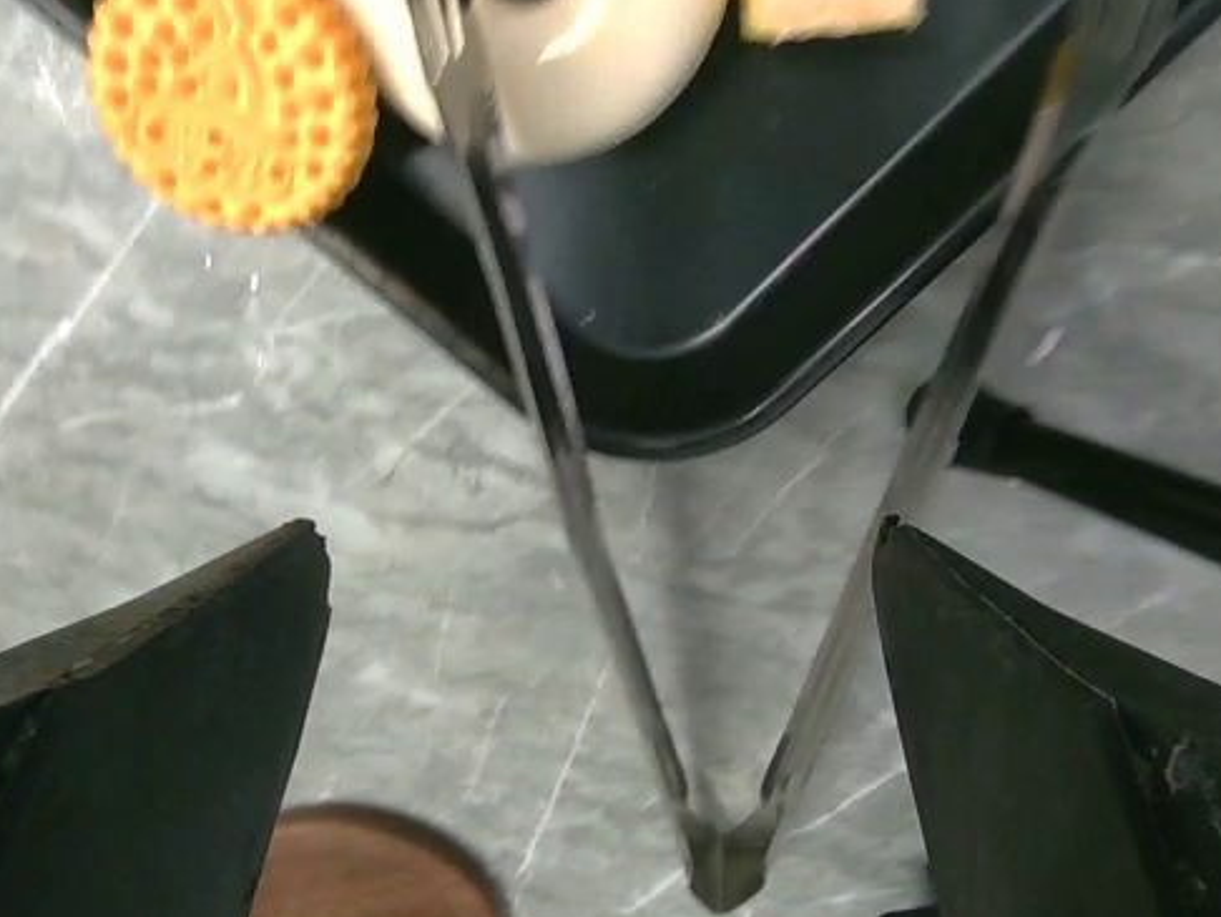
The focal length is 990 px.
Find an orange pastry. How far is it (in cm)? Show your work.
Position in the image: (232, 86)
Edge pixels: (101, 115), (367, 62)
Size in the image = √((367 − 101)² + (115 − 62)²) = 271 px
Real size ≈ 4.7 cm
Distance from the camera = focal length × real size / size in the image = 990 × 4.7 / 271 = 17.2 cm
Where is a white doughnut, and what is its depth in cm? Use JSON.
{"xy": [601, 51], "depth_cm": 16.7}
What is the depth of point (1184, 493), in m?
0.163
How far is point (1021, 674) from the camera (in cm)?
9.2
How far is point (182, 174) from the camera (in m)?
0.170
